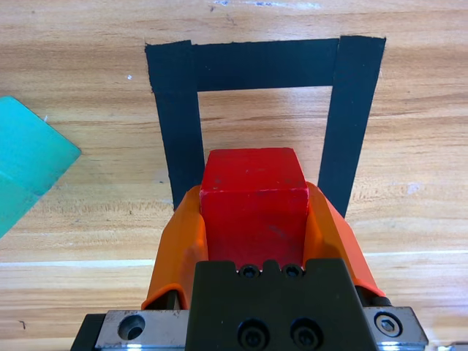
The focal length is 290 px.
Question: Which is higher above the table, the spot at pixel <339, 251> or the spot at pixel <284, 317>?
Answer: spot at pixel <284, 317>

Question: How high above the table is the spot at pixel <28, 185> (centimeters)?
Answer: 3.9

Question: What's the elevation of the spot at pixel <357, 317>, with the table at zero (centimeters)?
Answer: 9.9

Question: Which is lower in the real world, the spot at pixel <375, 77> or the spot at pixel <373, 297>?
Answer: spot at pixel <375, 77>

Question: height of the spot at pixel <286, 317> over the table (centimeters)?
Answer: 9.9

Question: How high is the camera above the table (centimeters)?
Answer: 13.3

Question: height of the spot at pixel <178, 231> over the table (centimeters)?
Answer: 5.4

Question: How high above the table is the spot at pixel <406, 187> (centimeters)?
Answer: 0.0

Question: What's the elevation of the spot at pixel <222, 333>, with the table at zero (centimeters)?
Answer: 10.1

